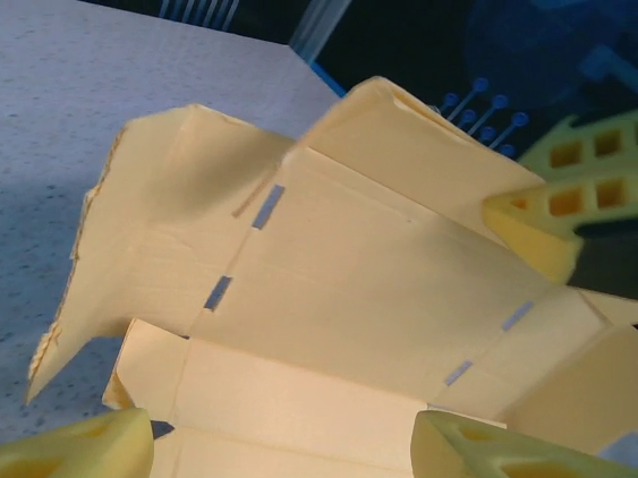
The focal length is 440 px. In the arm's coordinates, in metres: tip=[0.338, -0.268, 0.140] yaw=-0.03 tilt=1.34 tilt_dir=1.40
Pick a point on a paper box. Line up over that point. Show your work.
Paper box: pixel (314, 289)
Spot straight below the gripper: below the picture
Offset right in the picture ≈ 0.036 m
Offset up in the picture ≈ 0.092 m
Picture right, in the arm's axes = (cos(yaw), sin(yaw)) = (cos(-0.03), sin(-0.03)) = (1.000, -0.030)
Picture up, in the arm's axes = (-sin(yaw), cos(yaw)) = (0.030, 1.000)
Move = offset right × picture right + offset up × picture up = 0.036 × (1.000, -0.030) + 0.092 × (0.030, 1.000) = (0.039, 0.091) m
Goal = tip + move = (0.338, -0.268) + (0.039, 0.091) = (0.377, -0.177) m
Length of the move = √(0.039² + 0.091²) = 0.099 m
Lined up already (within 0.02 m)? 0.099 ≥ 0.02, so no
